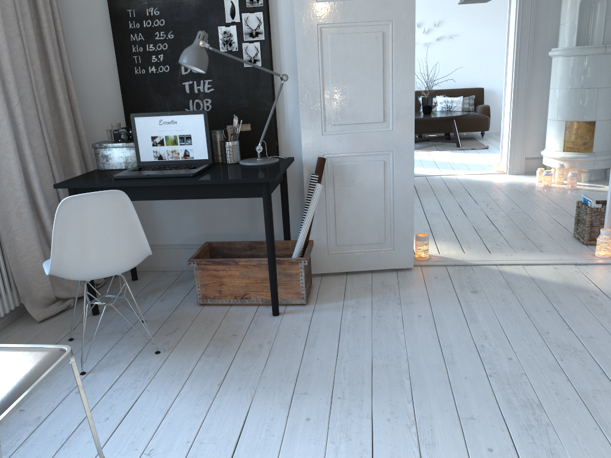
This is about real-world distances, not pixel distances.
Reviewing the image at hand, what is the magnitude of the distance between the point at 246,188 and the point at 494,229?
7.52 ft

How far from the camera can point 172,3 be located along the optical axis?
306cm

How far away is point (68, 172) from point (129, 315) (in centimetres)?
97

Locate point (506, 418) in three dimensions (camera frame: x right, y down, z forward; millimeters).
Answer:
(730, 651, 1917)

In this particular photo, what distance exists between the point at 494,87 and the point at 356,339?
329 inches

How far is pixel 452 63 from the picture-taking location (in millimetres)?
9537

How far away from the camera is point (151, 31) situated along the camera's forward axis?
3.13 m

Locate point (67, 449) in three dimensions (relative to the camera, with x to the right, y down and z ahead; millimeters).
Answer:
(-848, 750, 1883)

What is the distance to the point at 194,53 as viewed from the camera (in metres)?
2.67

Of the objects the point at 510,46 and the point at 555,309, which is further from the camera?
the point at 510,46

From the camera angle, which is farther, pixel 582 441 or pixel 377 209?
pixel 377 209

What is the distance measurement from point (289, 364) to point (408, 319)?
716mm

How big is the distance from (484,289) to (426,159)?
463 centimetres

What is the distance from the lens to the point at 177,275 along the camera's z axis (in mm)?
3506

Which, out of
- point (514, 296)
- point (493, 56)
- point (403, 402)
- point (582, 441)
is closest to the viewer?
point (582, 441)

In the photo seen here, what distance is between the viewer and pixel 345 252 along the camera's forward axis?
10.9 feet

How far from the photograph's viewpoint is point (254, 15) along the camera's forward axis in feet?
9.94

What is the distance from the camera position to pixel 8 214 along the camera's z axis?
2.73m

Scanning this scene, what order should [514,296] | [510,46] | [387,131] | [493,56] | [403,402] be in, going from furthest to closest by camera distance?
[493,56], [510,46], [387,131], [514,296], [403,402]

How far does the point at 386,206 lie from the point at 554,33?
3789mm

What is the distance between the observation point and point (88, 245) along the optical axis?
87.6 inches

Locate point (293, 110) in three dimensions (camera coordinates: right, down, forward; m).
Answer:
(-0.07, -0.78, 3.22)

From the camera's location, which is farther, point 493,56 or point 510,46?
point 493,56
